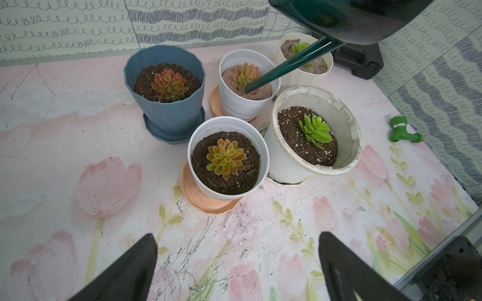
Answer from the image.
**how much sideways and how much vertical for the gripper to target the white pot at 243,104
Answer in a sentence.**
Shift 0.010 meters to the right and 0.009 meters up.

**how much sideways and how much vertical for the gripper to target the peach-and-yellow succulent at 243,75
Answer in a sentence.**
Shift 0.011 meters to the right and 0.054 meters up.

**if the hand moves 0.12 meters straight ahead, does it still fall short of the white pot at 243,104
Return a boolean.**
True

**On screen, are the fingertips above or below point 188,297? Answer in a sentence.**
The fingertips appear above point 188,297 in the camera image.

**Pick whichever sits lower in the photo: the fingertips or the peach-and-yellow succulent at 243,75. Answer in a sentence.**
In the photo, the fingertips appear lower than the peach-and-yellow succulent at 243,75.

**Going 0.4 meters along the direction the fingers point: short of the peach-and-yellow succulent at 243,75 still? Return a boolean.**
False

